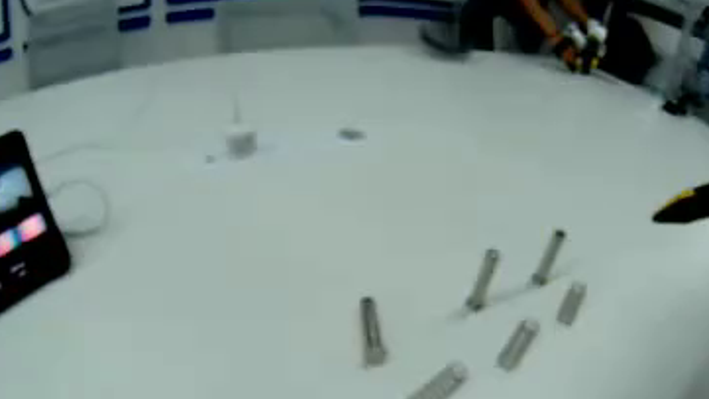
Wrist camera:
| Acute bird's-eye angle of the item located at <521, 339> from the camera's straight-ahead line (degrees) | 38 |
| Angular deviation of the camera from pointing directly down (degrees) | 58 |
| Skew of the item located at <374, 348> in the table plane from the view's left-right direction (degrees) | 85 |
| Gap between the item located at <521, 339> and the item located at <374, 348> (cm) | 8.7 |
